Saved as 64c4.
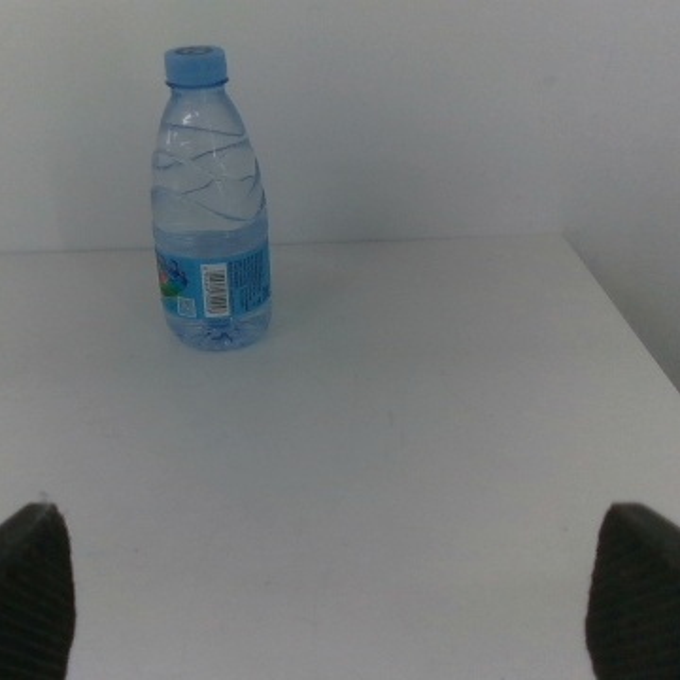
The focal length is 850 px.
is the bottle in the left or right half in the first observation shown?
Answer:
Left.
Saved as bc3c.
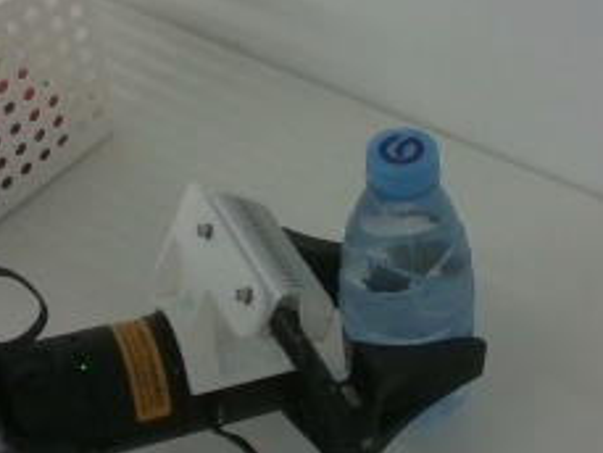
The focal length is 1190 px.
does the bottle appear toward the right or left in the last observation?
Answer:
Right.
